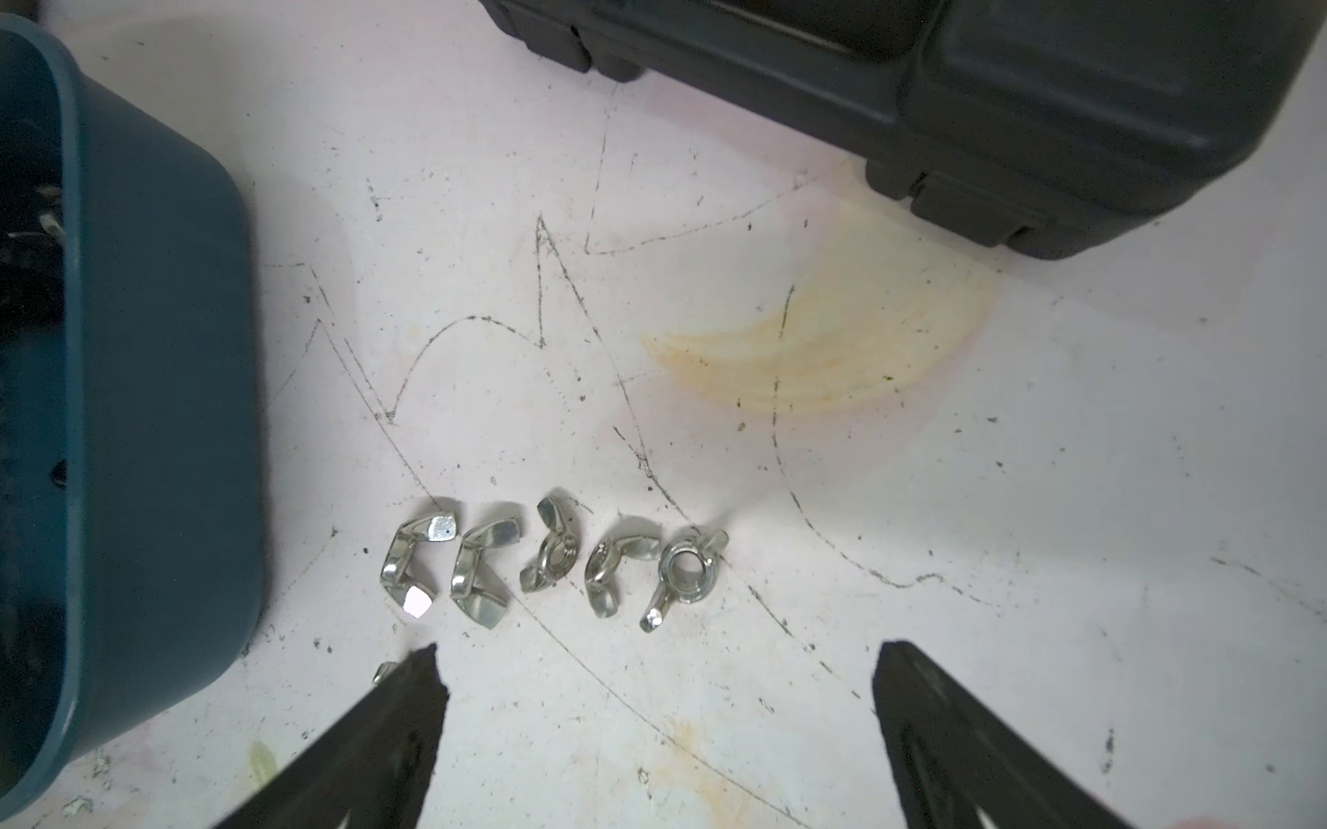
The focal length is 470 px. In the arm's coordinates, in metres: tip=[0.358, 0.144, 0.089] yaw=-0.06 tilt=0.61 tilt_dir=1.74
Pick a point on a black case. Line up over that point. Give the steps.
Black case: at (1048, 119)
Spot straight below the gripper: (690, 588)
Offset right in the picture ≈ 0.085 m
Offset up in the picture ≈ 0.111 m
Picture right, in the arm's axes = (cos(yaw), sin(yaw)) = (cos(-0.06), sin(-0.06)) = (0.998, -0.060)
Picture up, in the arm's axes = (-sin(yaw), cos(yaw)) = (0.060, 0.998)
Move = offset right × picture right + offset up × picture up = 0.085 × (0.998, -0.060) + 0.111 × (0.060, 0.998) = (0.091, 0.106) m
Target = tip + move = (0.358, 0.144) + (0.091, 0.106) = (0.449, 0.250) m
Distance to move = √(0.091² + 0.106²) = 0.140 m
Lined up to begin with (within 0.02 m)? 0.140 ≥ 0.02, so no
